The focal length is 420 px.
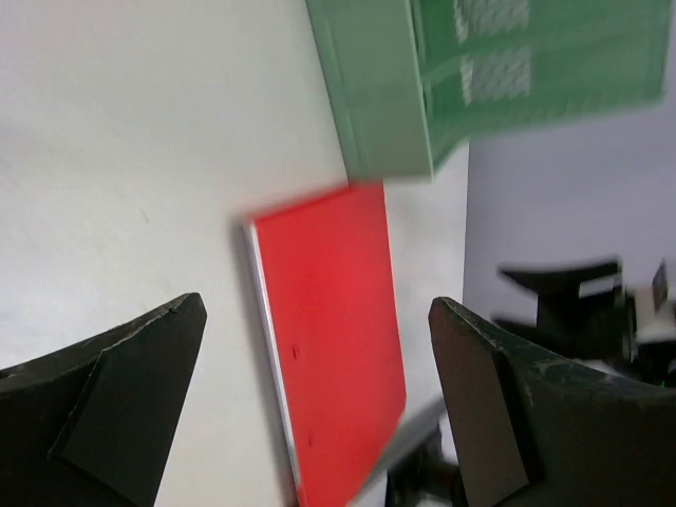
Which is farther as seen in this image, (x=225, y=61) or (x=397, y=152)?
(x=397, y=152)

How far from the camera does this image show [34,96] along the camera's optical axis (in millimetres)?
185

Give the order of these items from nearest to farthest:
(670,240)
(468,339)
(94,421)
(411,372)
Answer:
(94,421), (468,339), (411,372), (670,240)

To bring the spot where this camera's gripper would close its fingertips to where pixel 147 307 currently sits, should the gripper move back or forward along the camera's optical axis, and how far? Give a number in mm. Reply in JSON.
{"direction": "forward", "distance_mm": 90}

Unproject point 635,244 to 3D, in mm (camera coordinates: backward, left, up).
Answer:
(-697, -519, 22)

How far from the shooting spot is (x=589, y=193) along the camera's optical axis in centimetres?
72.8

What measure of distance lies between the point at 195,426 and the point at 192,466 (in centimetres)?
2.8

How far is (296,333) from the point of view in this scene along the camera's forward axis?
33.3 centimetres

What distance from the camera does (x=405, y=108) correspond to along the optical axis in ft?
1.165

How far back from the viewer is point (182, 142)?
25.1cm

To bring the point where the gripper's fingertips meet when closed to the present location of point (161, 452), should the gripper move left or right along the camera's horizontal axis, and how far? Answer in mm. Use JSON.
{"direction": "left", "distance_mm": 42}

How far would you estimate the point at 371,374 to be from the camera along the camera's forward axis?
46.6 centimetres

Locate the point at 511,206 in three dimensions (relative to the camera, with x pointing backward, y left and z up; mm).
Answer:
(-796, -350, 99)

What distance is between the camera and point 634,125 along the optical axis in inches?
27.17

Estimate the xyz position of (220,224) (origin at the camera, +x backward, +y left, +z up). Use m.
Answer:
(-0.281, 0.074, 0.022)

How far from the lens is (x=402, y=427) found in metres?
0.570

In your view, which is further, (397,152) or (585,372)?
(397,152)

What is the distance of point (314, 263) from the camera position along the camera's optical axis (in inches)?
13.85

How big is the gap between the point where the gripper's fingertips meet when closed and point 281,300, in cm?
16.9

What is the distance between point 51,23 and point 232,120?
0.114 m

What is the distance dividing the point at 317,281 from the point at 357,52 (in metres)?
0.197

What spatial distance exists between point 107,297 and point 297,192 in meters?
0.174

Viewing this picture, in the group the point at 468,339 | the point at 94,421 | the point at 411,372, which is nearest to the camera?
the point at 94,421

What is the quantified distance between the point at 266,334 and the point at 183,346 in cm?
17.8

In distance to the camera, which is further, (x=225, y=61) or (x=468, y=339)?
(x=225, y=61)

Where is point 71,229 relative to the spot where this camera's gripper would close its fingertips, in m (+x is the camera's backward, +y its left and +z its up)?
(-0.052, 0.122, 0.030)

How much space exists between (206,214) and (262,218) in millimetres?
38
